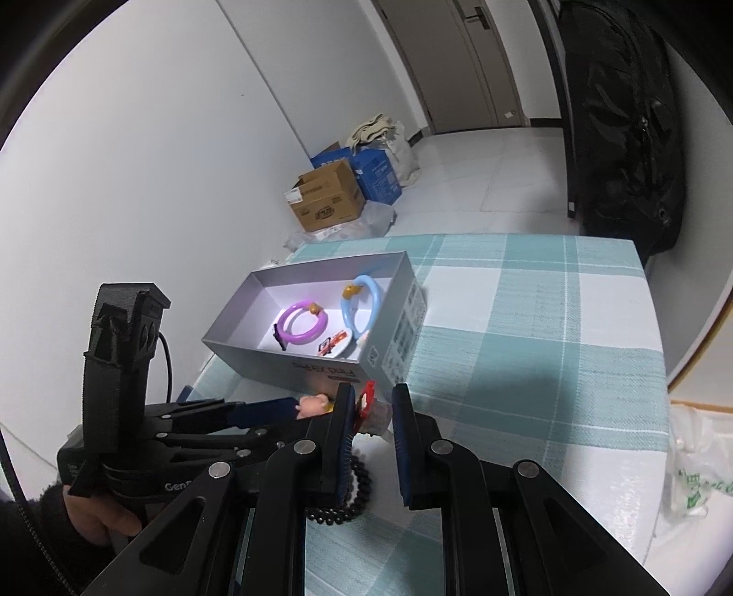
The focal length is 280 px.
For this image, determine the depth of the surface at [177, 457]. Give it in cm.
The camera is 10.0 cm from the surface at [177, 457].
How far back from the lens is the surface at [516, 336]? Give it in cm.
Maybe 18.5 cm.
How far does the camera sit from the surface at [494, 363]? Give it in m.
The depth is 0.179 m.
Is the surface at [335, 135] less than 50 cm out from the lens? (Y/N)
N.
